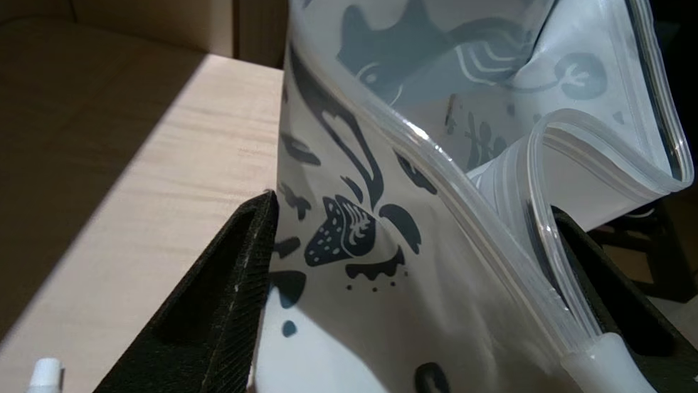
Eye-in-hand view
Please tell me the depth of pixel (112, 131) as seen from the camera. Round it. Don't use digits.
thirty centimetres
How far into the scene is pixel (5, 191), counting from the camera? Round it. Don't use digits.
twenty-five centimetres
What's nearer the camera in this picture, pixel (242, 48) or pixel (112, 304)?
pixel (112, 304)
How much is the distance from pixel (112, 131) to pixel (242, 48)? Round it. Don't use digits.
thirteen centimetres
what depth is pixel (28, 317) at
Round it. Don't use digits.
twenty-one centimetres
